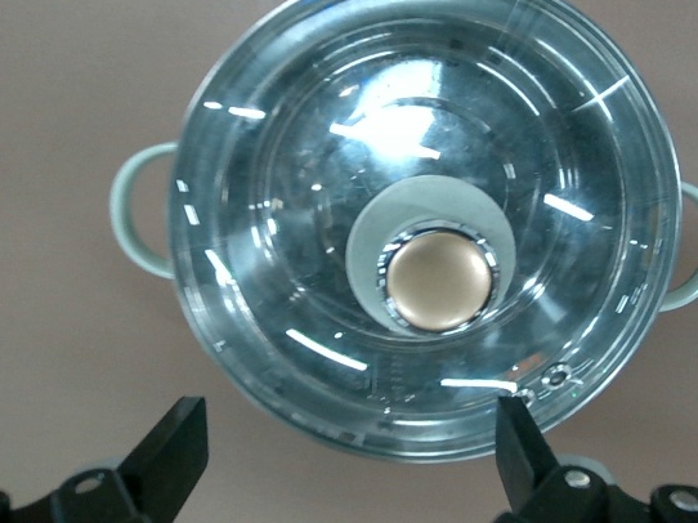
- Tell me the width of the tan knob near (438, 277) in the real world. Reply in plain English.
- The tan knob near (438, 277) is approximately 3.7 cm in width.
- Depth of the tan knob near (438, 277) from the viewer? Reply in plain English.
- In camera coordinates, the tan knob near (438, 277) has a depth of 18.1 cm.
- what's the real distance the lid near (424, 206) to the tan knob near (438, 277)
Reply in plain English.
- distance from the lid near (424, 206) to the tan knob near (438, 277) is roughly 3.1 cm
